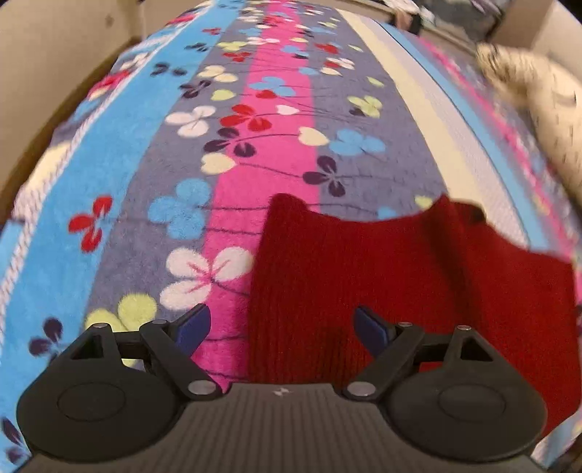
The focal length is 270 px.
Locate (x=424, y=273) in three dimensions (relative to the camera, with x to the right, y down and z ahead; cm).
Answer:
(13.2, 2.8, 22.8)

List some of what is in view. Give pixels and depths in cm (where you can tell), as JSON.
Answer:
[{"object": "small dark red knitted garment", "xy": [400, 276], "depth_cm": 22.6}, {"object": "cream star-patterned cloth", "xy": [546, 108]}]

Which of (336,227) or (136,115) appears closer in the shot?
(336,227)

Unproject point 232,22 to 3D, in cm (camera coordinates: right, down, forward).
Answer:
(-14.6, -63.2, 57.2)

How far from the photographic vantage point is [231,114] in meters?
0.342

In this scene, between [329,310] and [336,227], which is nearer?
[329,310]

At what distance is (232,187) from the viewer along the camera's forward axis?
278 millimetres

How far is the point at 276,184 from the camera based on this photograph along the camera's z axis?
0.290m

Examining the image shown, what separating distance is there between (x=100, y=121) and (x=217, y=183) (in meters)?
0.222

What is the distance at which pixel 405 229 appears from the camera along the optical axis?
0.832 feet

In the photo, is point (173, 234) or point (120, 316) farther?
point (173, 234)

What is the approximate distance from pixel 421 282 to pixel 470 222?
0.442ft

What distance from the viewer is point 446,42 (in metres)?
1.281

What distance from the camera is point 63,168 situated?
246 mm

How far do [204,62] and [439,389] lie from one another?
0.560 metres

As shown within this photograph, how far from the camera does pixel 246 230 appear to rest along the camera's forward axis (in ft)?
0.835

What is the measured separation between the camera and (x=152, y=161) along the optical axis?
27.8 cm

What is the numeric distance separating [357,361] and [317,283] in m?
0.069
